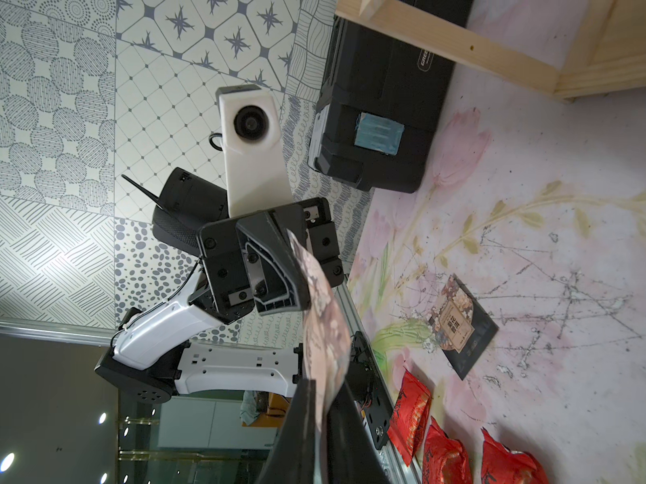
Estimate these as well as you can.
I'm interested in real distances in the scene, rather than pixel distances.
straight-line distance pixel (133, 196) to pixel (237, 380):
18 inches
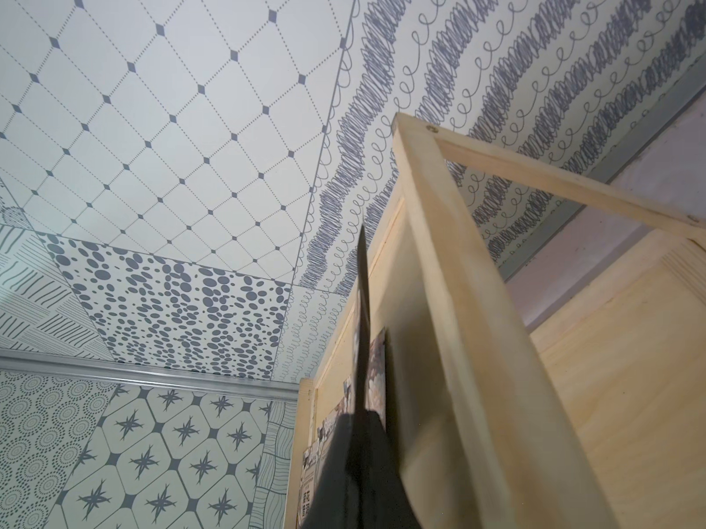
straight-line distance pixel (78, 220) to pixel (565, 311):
22 inches
